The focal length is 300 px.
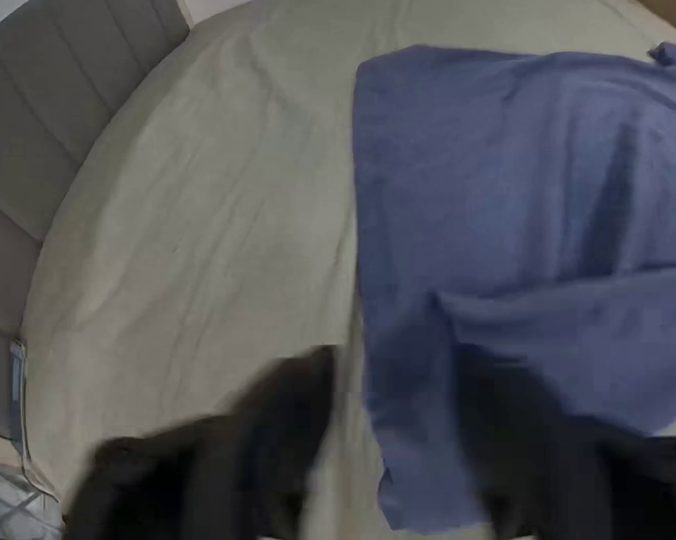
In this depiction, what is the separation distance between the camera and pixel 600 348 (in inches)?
4.89

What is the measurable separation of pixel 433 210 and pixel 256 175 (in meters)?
0.145

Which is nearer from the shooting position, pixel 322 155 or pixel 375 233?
pixel 375 233

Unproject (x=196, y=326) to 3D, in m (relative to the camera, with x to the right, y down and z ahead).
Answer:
(-0.097, 0.040, 0.189)

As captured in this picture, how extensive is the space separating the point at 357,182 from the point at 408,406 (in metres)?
0.148

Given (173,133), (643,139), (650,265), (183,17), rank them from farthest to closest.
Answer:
(183,17) → (173,133) → (643,139) → (650,265)

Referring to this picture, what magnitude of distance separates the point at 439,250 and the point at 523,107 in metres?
0.165

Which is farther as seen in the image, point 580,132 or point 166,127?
point 166,127

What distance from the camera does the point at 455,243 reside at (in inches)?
6.48

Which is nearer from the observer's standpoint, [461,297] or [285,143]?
[461,297]

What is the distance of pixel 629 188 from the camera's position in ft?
0.457

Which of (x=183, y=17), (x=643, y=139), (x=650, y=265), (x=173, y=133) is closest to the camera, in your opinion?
(x=650, y=265)

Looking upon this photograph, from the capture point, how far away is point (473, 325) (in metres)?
0.148

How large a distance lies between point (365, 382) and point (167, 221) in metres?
0.215

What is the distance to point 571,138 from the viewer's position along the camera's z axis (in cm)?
16.9

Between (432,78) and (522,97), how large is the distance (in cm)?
9.1

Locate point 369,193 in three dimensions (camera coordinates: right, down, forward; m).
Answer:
(0.021, -0.052, 0.195)

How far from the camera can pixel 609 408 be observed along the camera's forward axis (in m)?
0.111

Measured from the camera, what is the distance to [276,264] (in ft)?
0.627

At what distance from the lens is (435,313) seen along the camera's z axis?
0.505ft

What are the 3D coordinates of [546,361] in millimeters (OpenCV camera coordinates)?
(113, 57, 134)

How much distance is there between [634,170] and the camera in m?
0.142

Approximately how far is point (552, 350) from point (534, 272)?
47 millimetres
